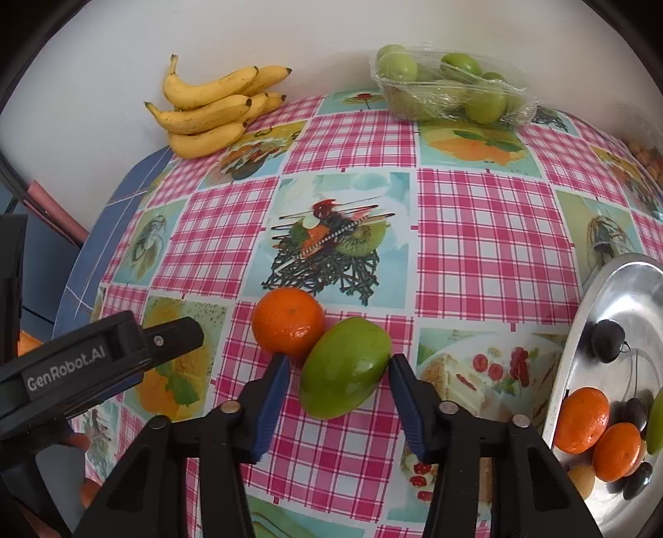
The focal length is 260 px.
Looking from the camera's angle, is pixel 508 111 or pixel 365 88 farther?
pixel 365 88

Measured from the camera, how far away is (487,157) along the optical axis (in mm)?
171

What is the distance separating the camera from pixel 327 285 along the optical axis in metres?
0.162

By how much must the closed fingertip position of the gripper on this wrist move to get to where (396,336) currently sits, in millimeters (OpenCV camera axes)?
(33, -12, 9)

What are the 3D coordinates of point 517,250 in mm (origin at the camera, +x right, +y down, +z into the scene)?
(120, -27, 136)

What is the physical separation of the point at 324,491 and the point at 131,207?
19.12 inches

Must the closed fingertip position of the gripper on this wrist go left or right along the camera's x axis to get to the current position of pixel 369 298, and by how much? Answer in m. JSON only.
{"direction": "right", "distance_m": 0.019}

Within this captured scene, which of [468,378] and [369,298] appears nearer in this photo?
[468,378]

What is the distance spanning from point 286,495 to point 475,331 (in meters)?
0.146

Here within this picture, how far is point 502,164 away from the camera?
0.164m

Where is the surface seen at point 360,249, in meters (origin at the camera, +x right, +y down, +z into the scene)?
(0.016, -0.028, 0.166)

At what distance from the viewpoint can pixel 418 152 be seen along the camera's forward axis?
0.190 m

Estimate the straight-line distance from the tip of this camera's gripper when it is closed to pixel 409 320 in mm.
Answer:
46

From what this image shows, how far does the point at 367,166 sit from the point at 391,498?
237 millimetres

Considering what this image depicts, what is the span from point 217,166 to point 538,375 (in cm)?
37.3

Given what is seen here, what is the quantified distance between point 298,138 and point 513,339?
0.275 meters

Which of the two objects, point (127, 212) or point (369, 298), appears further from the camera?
point (127, 212)

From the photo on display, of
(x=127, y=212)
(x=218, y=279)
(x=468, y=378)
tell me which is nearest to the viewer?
(x=468, y=378)

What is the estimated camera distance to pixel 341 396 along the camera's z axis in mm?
106

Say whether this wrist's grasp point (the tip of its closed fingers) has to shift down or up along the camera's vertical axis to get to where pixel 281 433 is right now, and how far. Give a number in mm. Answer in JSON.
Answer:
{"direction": "down", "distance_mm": 47}

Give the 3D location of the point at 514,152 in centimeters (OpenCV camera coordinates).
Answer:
(16.7, -13.1, 16.7)

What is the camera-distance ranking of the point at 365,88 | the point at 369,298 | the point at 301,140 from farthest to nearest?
1. the point at 365,88
2. the point at 301,140
3. the point at 369,298

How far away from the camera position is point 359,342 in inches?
4.37

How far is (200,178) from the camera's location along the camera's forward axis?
26.7 cm

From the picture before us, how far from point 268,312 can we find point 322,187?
0.123 meters

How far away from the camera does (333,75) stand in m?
0.266

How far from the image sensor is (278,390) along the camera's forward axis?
92mm
